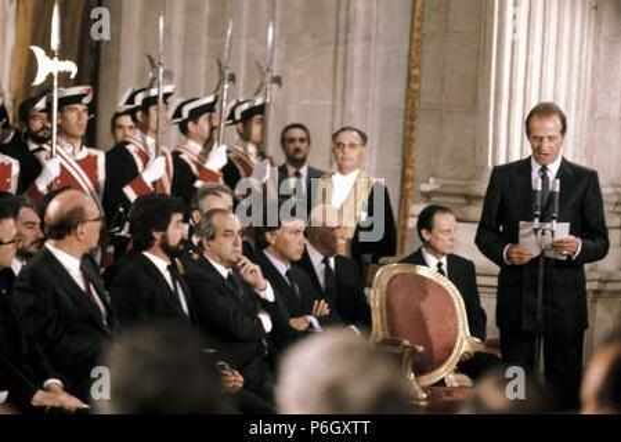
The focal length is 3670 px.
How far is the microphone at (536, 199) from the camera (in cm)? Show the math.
Opposite edges: (537, 177), (536, 229)
True span across the line of sight ≈ 21.1 cm
Span in pixels = √((537 - 536)² + (229 - 177)²) = 52 px
Distance = focal length × true span / span in pixels = 3670 × 21.1 / 52 = 1489.2 cm
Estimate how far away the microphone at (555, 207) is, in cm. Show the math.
Opposite edges: (555, 178), (554, 230)
True span across the line of sight ≈ 20.9 cm
Span in pixels = √((555 - 554)² + (230 - 178)²) = 52 px
Distance = focal length × true span / span in pixels = 3670 × 20.9 / 52 = 1475.1 cm
